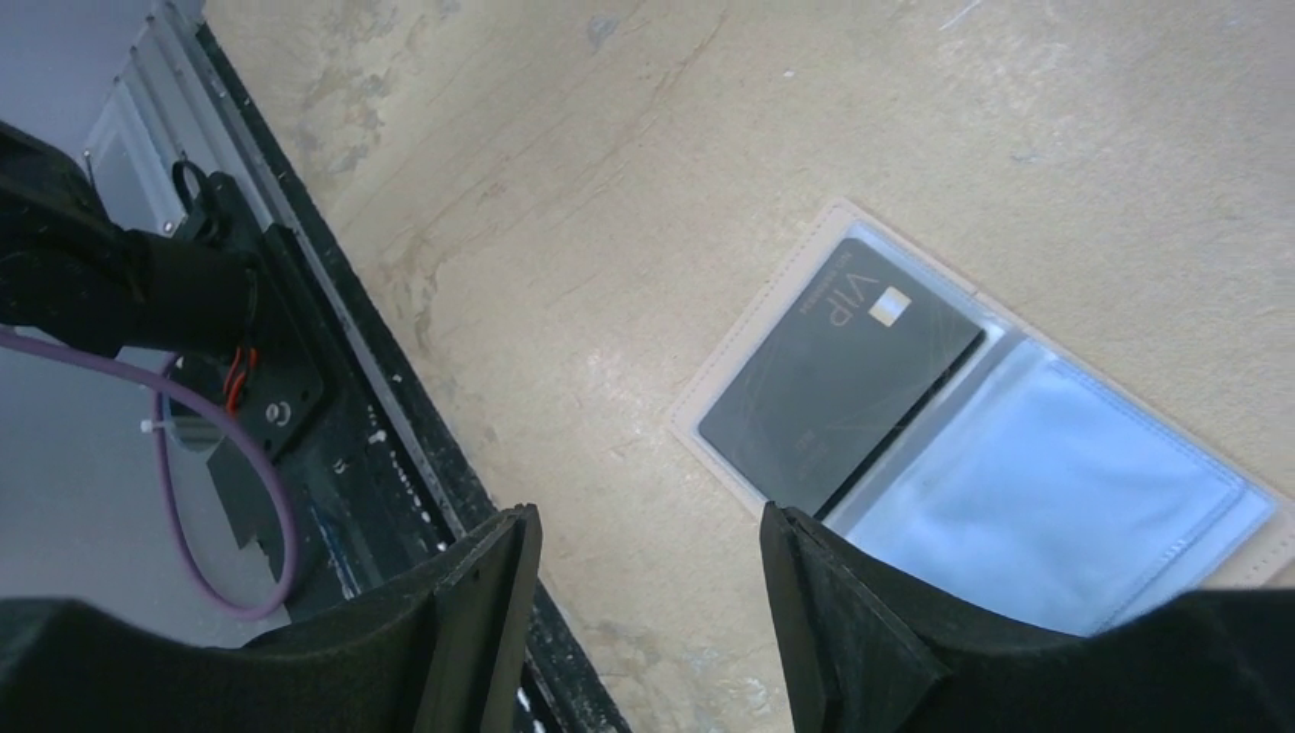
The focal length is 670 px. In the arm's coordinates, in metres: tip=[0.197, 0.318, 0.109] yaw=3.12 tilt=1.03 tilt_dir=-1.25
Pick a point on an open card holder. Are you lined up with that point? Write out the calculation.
Open card holder: at (1069, 490)
Going straight down, the gripper lands at: (783, 481)
Gap right in the image ~ 0.084 m
Gap up in the image ~ -0.002 m
Image right, in the arm's axes = (cos(yaw), sin(yaw)) = (cos(3.12), sin(3.12)) = (-1.000, 0.022)
Image up, in the arm's axes = (-sin(yaw), cos(yaw)) = (-0.022, -1.000)
Move = gap right * image right + gap up * image up = 0.084 * (-1.000, 0.022) + (-0.002) * (-0.022, -1.000) = (-0.084, 0.004) m
New position = tip + move = (0.197, 0.318) + (-0.084, 0.004) = (0.113, 0.322) m
Length of the move = sqrt((-0.084)**2 + 0.004**2) = 0.084 m
Lined up (within 0.02 m)? 0.084 >= 0.02, so no
